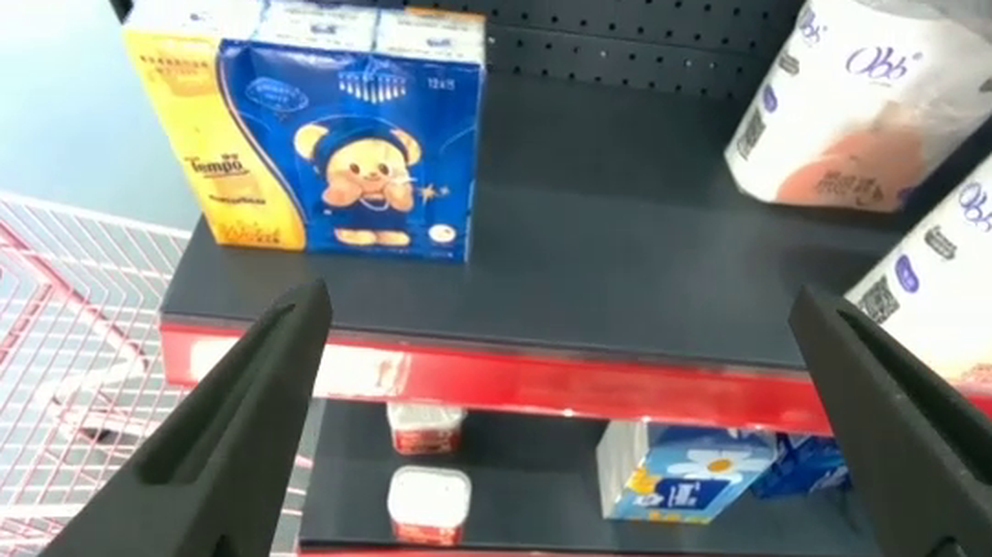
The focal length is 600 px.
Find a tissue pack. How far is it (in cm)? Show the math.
Position in the image: (314, 96)
Opposite edges: (158, 112), (476, 140)
Apparent span = √((476 - 158)² + (140 - 112)²) = 319 px
Physical span ≈ 16.1 cm
Depth = focal length · physical span / apparent span = 600 · 16.1 / 319 = 30.3 cm
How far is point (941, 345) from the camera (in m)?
0.35
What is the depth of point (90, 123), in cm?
87.1
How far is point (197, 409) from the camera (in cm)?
9.0
